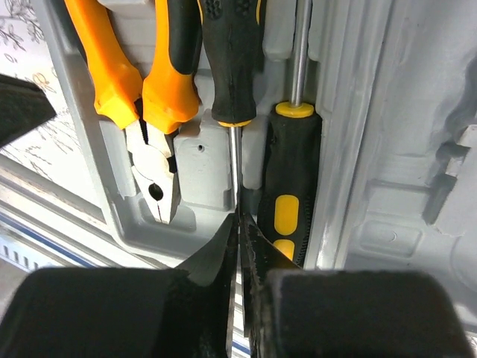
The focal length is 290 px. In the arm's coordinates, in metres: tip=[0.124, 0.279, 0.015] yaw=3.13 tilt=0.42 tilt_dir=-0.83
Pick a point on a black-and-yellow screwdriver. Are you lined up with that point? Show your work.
Black-and-yellow screwdriver: pixel (287, 203)
Going straight down, the gripper lands at: (247, 202)
Gap right in the picture ≈ 0.025 m
Gap up in the picture ≈ 0.023 m
Picture right, in the arm's axes = (cos(yaw), sin(yaw)) = (cos(3.13), sin(3.13)) = (-1.000, 0.012)
Picture up, in the arm's axes = (-sin(yaw), cos(yaw)) = (-0.012, -1.000)
Move = gap right × picture right + gap up × picture up = 0.025 × (-1.000, 0.012) + 0.023 × (-0.012, -1.000) = (-0.025, -0.023) m
Target = tip + move = (0.124, 0.279) + (-0.025, -0.023) = (0.099, 0.256) m
Distance to move = √((-0.025)² + (-0.023)²) = 0.034 m
Lined up (within 0.02 m)? 0.034 ≥ 0.02, so no
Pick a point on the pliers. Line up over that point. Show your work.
Pliers: pixel (150, 108)
Going straight down, the gripper lands at: (247, 202)
Gap right in the picture ≈ -0.034 m
Gap up in the picture ≈ 0.059 m
Picture right, in the arm's axes = (cos(yaw), sin(yaw)) = (cos(3.13), sin(3.13)) = (-1.000, 0.012)
Picture up, in the arm's axes = (-sin(yaw), cos(yaw)) = (-0.012, -1.000)
Move = gap right × picture right + gap up × picture up = -0.034 × (-1.000, 0.012) + 0.059 × (-0.012, -1.000) = (0.033, -0.059) m
Target = tip + move = (0.124, 0.279) + (0.033, -0.059) = (0.157, 0.220) m
Distance to move = √(0.033² + (-0.059)²) = 0.068 m
Lined up already (within 0.02 m)? 0.068 ≥ 0.02, so no
